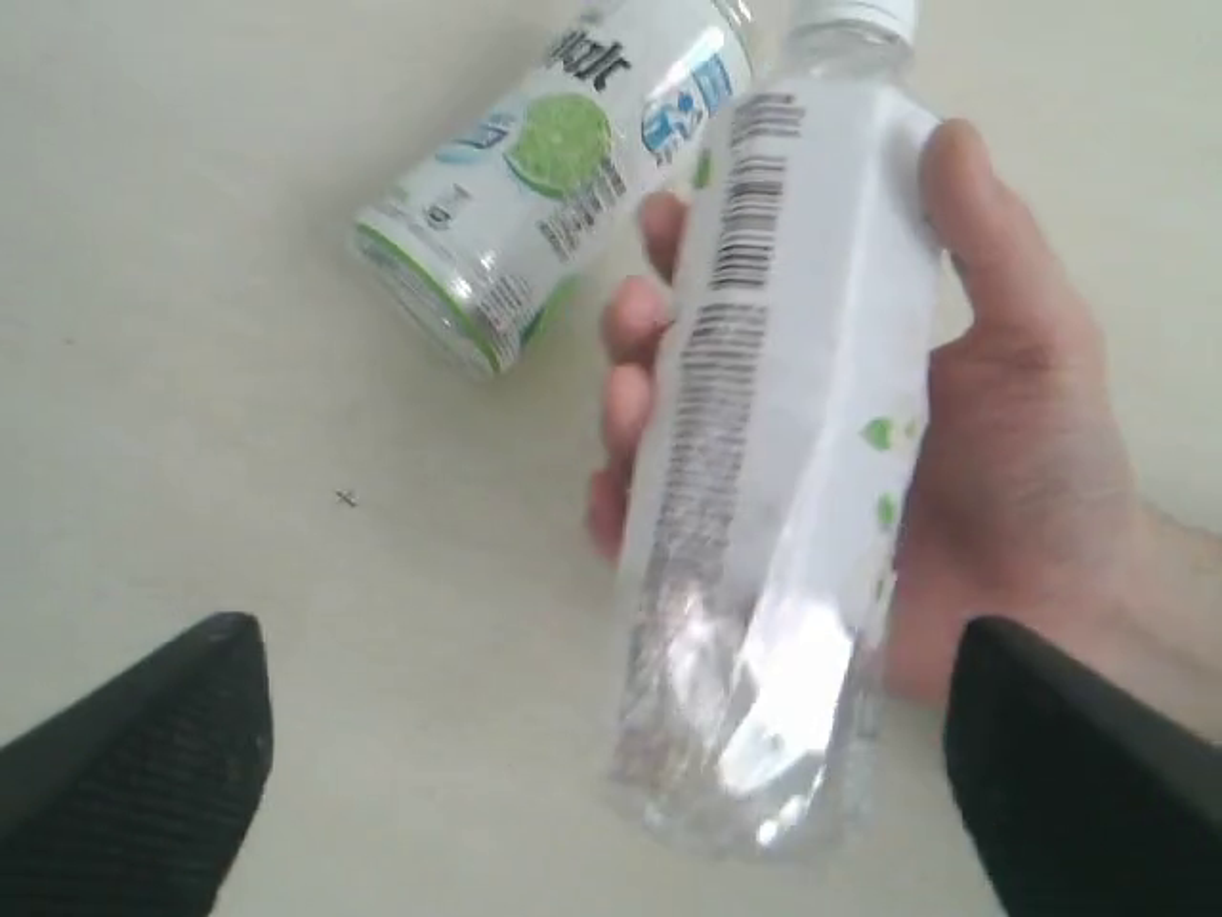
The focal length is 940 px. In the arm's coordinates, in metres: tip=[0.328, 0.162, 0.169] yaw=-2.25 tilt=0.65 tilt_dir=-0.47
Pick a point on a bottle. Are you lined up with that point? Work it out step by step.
Bottle: pixel (783, 438)
Spot straight below the gripper: (644, 679)
Offset right in the image ≈ 0.026 m
Offset up in the image ≈ 0.044 m
Image right, in the arm's axes = (cos(yaw), sin(yaw)) = (cos(-2.25), sin(-2.25)) = (-0.628, -0.778)
Image up, in the arm's axes = (-sin(yaw), cos(yaw)) = (0.778, -0.628)
Move = offset right · image right + offset up · image up = 0.026 · (-0.628, -0.778) + 0.044 · (0.778, -0.628) = (0.018, -0.048) m
Target = tip + move = (0.328, 0.162) + (0.018, -0.048) = (0.346, 0.114) m
Distance to move = √(0.018² + (-0.048)²) = 0.051 m
Lined up (within 0.02 m)? 0.051 ≥ 0.02, so no
